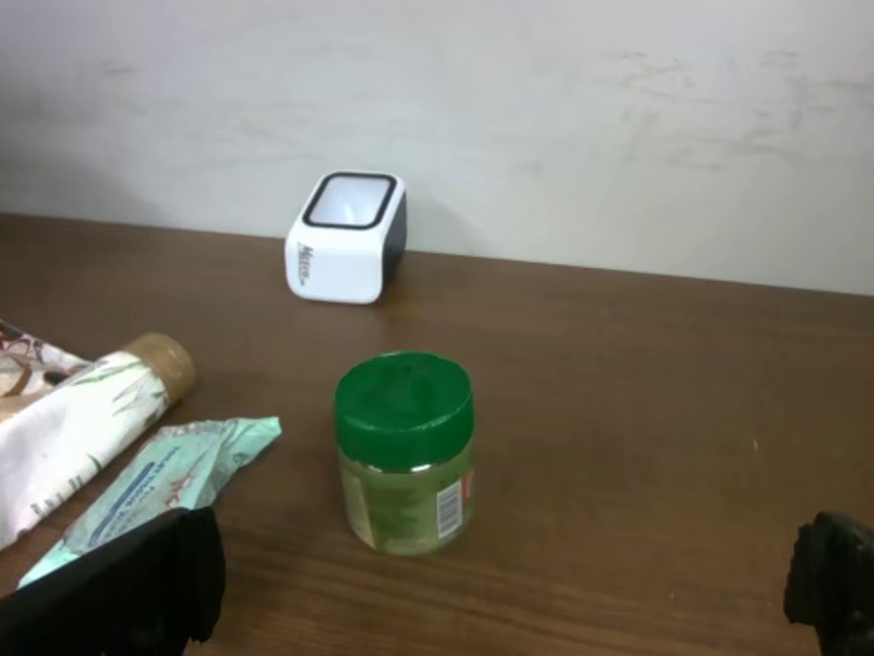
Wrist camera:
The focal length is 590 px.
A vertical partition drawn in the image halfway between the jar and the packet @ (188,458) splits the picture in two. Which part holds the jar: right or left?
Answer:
right
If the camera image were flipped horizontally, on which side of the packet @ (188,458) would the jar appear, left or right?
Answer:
left
